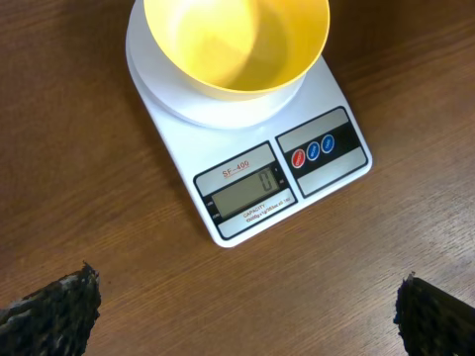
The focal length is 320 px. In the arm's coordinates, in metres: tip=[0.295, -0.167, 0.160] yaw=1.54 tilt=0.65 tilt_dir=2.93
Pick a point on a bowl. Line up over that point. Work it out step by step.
Bowl: pixel (234, 49)
Spot straight below the gripper: (223, 256)
Offset right in the image ≈ 0.001 m
Offset up in the image ≈ 0.154 m
Image right, in the arm's axes = (cos(yaw), sin(yaw)) = (cos(1.54), sin(1.54)) = (0.031, 1.000)
Image up, in the arm's axes = (-sin(yaw), cos(yaw)) = (-1.000, 0.031)
Move = offset right * image right + offset up * image up = 0.001 * (0.031, 1.000) + 0.154 * (-1.000, 0.031) = (-0.154, 0.006) m
Goal = tip + move = (0.295, -0.167) + (-0.154, 0.006) = (0.141, -0.161) m
Distance to move = sqrt((-0.154)^2 + 0.006^2) = 0.154 m
Lined up to begin with (within 0.02 m)? 0.154 >= 0.02, so no
